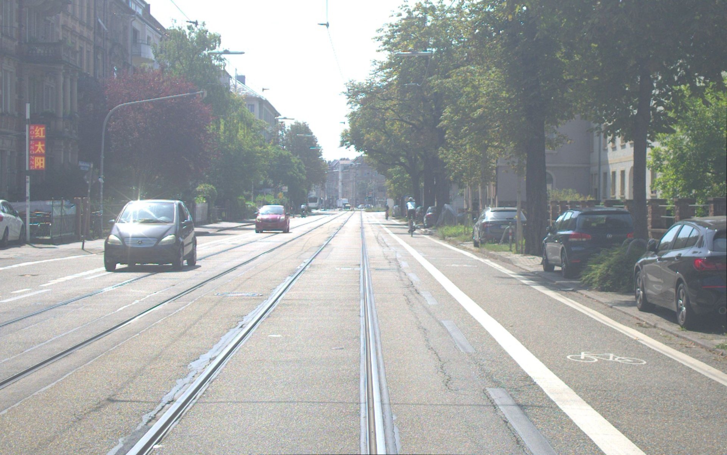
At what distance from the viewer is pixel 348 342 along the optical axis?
46.8ft

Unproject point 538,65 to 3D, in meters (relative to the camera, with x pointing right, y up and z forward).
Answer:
(4.76, 4.21, 34.89)

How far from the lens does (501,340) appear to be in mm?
14846

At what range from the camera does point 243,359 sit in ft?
41.6

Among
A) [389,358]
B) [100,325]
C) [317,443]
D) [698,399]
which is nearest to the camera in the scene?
[317,443]

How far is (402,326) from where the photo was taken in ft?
53.1

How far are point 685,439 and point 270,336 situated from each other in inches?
263

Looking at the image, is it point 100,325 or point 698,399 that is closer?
point 698,399

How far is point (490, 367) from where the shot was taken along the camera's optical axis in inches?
489

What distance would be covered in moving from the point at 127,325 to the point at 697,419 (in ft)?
26.9

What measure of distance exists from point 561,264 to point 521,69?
7.40 metres

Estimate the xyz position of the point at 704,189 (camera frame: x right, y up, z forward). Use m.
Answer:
(11.54, 1.12, 43.63)

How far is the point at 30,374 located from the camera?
11.4m

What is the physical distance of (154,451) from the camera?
804 cm

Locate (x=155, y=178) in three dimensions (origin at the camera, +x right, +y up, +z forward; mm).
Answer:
(-11509, 2438, 72544)

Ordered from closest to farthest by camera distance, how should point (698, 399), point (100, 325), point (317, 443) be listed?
point (317, 443) → point (698, 399) → point (100, 325)

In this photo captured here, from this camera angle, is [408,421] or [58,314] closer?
[408,421]

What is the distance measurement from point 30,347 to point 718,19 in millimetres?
13049

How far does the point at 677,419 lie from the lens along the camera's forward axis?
990 centimetres

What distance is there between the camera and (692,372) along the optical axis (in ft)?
41.6

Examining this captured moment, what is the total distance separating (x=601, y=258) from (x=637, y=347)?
12057 millimetres

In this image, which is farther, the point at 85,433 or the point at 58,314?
the point at 58,314

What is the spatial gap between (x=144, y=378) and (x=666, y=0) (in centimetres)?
1362
